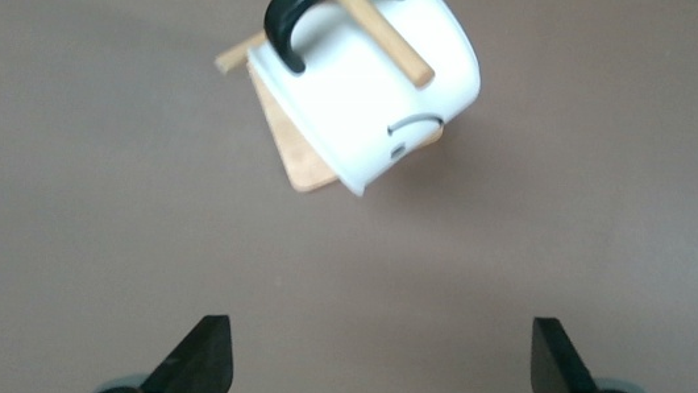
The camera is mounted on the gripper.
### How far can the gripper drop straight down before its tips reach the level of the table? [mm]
348

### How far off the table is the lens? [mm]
518

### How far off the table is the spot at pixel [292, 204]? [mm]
0

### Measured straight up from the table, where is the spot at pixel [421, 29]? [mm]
294

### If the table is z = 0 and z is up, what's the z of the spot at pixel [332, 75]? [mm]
292

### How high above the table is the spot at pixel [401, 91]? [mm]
287

